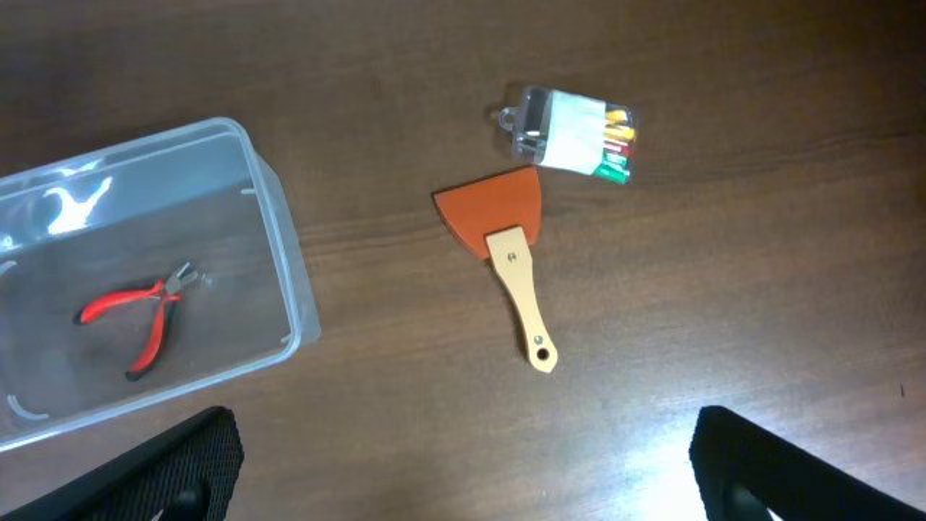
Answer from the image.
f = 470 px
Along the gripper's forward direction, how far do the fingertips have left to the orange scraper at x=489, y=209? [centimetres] approximately 34.1 centimetres
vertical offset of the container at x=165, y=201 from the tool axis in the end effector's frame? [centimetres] down by 5.9 centimetres
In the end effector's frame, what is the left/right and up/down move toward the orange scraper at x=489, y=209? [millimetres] right by 26 millimetres, down by 67 millimetres
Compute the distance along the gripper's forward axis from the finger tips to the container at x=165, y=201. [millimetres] approximately 339 millimetres
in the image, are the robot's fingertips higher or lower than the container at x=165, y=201 lower
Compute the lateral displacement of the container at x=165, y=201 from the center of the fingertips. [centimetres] left by 27.3 centimetres
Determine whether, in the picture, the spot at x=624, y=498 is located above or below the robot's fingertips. below
